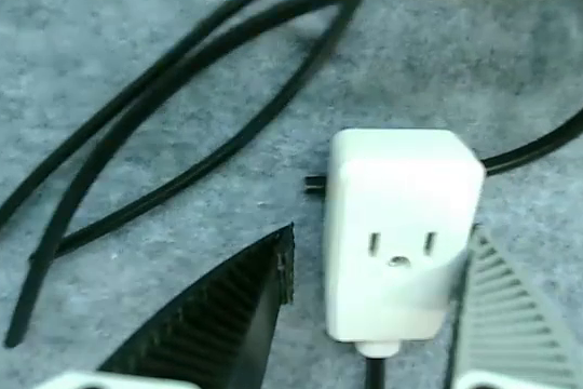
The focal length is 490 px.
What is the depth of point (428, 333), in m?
0.115
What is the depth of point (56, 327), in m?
0.125
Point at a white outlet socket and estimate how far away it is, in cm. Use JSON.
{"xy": [398, 228], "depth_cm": 10.2}
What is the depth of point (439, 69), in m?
0.115
